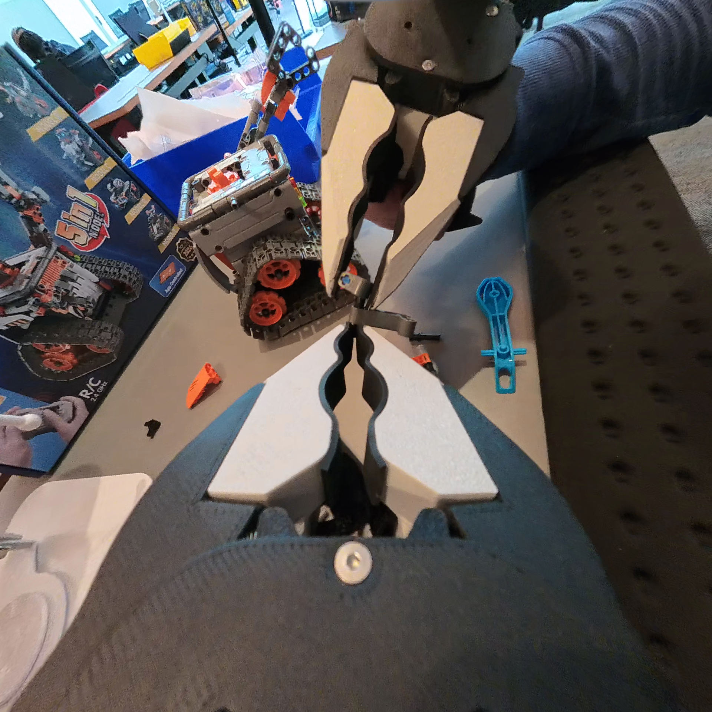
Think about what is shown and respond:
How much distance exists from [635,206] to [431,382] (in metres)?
0.248

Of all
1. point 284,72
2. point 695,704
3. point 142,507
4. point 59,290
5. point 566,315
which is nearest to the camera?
point 142,507

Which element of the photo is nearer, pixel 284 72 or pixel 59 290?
pixel 284 72

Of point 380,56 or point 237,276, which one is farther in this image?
point 237,276

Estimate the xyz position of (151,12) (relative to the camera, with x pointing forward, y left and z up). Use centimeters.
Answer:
(422.1, 288.5, 486.1)

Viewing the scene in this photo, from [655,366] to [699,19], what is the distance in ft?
0.754

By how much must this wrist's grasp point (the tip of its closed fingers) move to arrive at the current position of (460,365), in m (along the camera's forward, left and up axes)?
(0.070, -0.077, -0.022)

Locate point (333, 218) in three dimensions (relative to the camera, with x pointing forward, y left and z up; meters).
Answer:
(0.138, 0.010, 0.063)

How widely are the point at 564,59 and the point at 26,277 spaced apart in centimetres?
46.3

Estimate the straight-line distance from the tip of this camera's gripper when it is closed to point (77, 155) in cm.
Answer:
36.7

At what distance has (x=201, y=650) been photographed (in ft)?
0.133

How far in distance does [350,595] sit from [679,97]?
36.2cm

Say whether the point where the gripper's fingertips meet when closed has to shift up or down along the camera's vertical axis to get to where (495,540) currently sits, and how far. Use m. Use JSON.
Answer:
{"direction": "down", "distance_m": 0.050}

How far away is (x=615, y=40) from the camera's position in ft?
0.649

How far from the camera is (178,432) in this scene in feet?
0.901

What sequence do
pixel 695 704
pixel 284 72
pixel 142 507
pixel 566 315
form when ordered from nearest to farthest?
pixel 142 507, pixel 695 704, pixel 566 315, pixel 284 72

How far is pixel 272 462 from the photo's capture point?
0.070 metres

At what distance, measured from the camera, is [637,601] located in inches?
4.83

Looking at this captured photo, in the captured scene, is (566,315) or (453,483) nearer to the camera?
(453,483)

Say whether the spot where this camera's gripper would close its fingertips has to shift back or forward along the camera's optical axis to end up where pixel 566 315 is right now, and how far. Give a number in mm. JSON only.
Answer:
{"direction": "forward", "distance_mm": 42}

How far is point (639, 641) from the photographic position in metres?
0.117

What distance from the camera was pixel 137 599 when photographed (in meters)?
0.048

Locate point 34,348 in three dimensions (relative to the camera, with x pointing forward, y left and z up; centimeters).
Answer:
(28.1, 30.2, 0.7)

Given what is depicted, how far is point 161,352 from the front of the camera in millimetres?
344

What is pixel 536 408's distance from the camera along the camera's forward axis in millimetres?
191

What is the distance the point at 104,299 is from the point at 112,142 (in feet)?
7.167

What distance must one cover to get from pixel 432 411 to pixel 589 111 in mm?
277
